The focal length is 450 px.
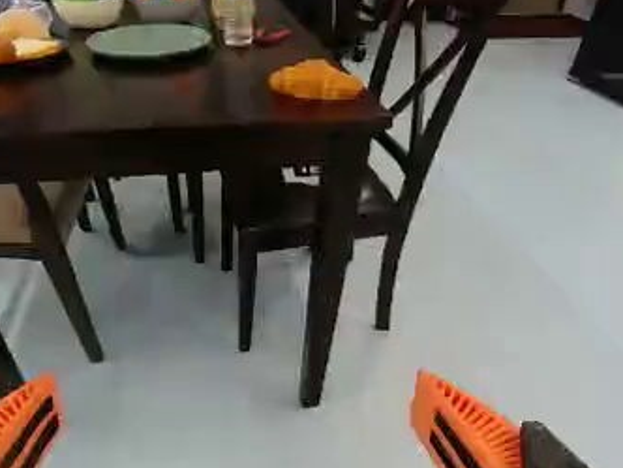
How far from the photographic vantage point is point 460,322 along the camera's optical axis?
53.27 inches

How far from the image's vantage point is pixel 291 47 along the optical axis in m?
0.98

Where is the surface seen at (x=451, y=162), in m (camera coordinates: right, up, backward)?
(0.621, 0.311, -2.242)

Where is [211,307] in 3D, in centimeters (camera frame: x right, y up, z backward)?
(-29.3, -21.4, -127.5)

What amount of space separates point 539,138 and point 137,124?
7.842 feet

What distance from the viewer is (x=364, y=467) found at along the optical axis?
945 millimetres

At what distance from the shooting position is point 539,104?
117.75 inches

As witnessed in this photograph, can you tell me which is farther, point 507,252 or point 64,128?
point 507,252

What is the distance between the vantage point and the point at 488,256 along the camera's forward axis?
164.5 centimetres

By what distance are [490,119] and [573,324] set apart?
161.4cm

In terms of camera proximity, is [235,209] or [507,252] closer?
[235,209]

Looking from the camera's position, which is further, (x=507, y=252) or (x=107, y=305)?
(x=507, y=252)

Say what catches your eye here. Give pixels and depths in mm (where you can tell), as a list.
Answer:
- croissant [318,79]: 701 mm
- counter [98,106]: 648 mm
- green plate [151,42]

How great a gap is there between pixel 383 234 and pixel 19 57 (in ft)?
2.72

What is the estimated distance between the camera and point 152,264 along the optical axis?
1.42m

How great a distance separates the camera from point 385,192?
1.16 meters

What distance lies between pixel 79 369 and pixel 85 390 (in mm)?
72

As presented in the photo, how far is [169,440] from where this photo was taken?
91.2cm
